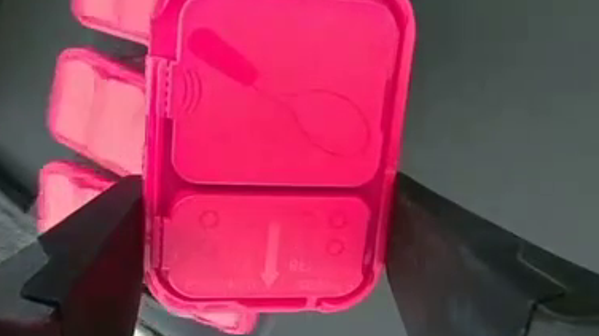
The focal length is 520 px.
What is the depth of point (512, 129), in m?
0.234
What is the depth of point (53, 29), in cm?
34.7
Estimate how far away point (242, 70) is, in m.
0.089
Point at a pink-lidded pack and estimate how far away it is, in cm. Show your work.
Position in the image: (279, 59)
Edge pixels: (147, 130), (398, 151)
Apparent size = sqrt((398 - 147)^2 + (151 - 130)^2) = 252 px
Real size ≈ 4.6 cm
Depth = focal length * real size / apparent size = 520 * 4.6 / 252 = 9.5 cm
